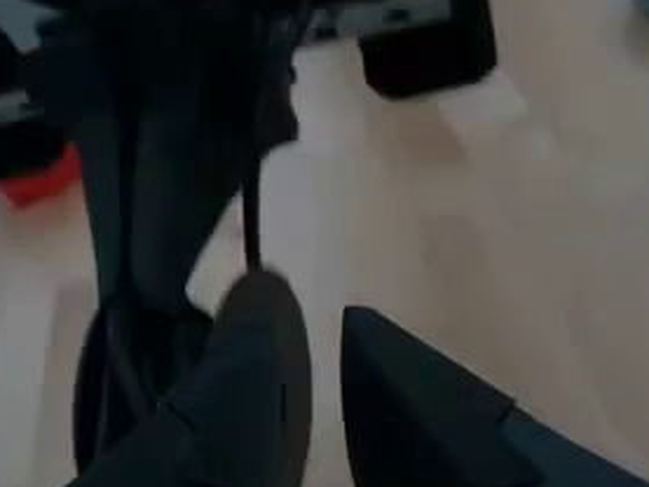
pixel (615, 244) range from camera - 14.0 in
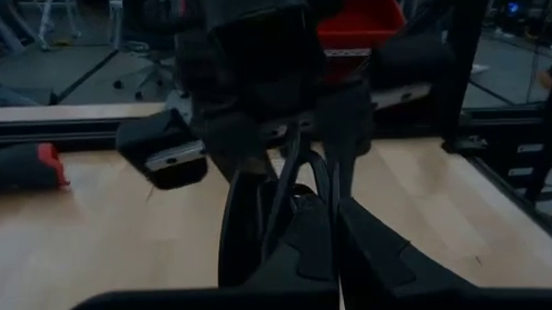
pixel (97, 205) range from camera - 16.3 in
